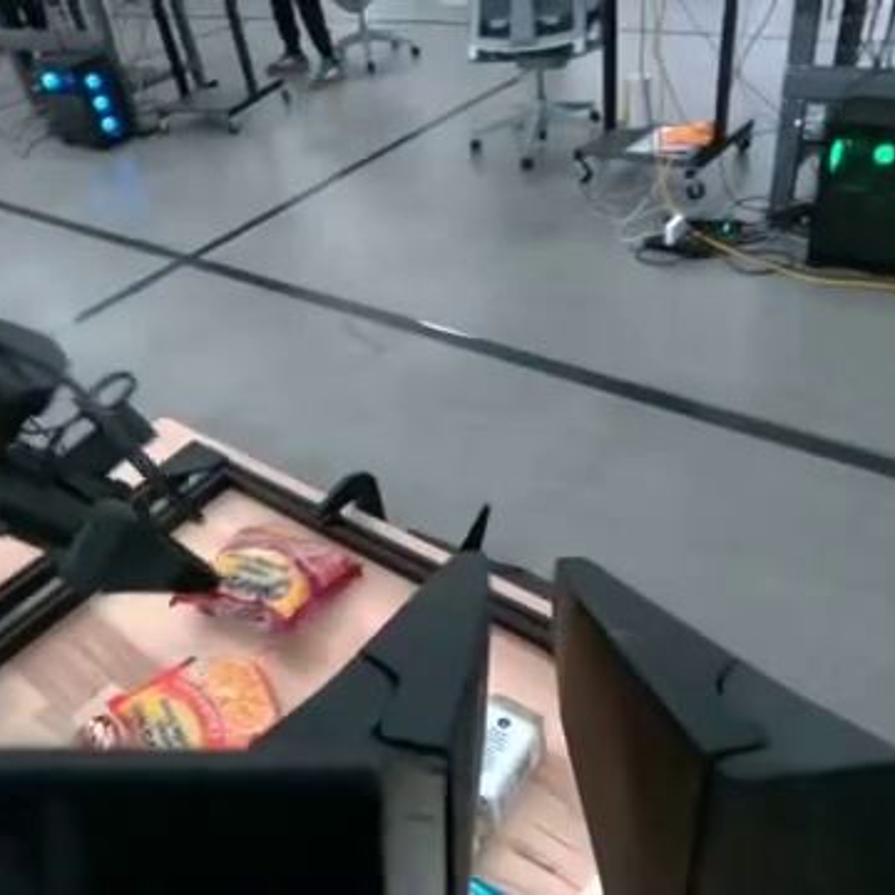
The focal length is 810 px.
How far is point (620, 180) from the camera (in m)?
3.570
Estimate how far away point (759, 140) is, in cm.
346.8
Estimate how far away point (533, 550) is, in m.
1.928
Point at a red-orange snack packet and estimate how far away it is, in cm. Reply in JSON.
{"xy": [279, 570], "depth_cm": 70.6}
